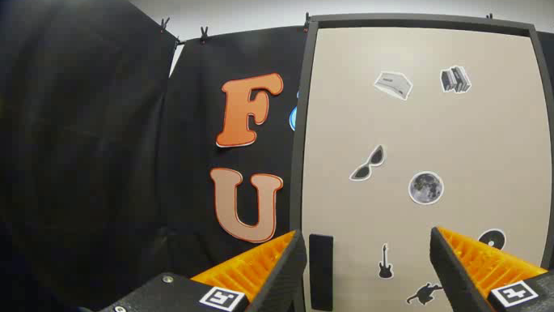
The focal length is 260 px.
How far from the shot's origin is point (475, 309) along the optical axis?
0.061 meters

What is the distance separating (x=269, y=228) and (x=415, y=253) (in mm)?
676

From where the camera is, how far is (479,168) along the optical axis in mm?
280

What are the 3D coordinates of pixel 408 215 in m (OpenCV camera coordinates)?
(0.165, 0.095, 0.312)

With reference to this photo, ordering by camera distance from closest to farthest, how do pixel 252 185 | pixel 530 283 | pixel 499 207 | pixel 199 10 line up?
1. pixel 530 283
2. pixel 499 207
3. pixel 252 185
4. pixel 199 10

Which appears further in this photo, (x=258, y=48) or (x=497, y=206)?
(x=258, y=48)

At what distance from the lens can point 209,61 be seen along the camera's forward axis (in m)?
1.162

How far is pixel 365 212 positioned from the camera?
1.097 feet

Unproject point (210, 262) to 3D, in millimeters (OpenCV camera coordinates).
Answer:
(-317, 510, 1021)

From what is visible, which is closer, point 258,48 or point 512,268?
point 512,268

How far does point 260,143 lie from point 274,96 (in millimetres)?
205

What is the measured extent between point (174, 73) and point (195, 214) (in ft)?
2.440

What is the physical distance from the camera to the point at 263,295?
9.5cm

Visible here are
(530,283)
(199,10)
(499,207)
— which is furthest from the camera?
(199,10)

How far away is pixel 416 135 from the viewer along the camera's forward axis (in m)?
0.321

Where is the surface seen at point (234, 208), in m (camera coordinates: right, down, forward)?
(-0.170, 0.227, 0.993)

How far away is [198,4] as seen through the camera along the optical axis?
5.604 ft

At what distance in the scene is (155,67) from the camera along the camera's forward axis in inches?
43.83

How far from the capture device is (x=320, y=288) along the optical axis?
346 millimetres

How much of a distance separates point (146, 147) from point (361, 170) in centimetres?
102.4

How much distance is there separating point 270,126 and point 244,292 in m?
0.900

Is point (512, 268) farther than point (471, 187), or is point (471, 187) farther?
point (471, 187)

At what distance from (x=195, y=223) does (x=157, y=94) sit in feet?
2.160
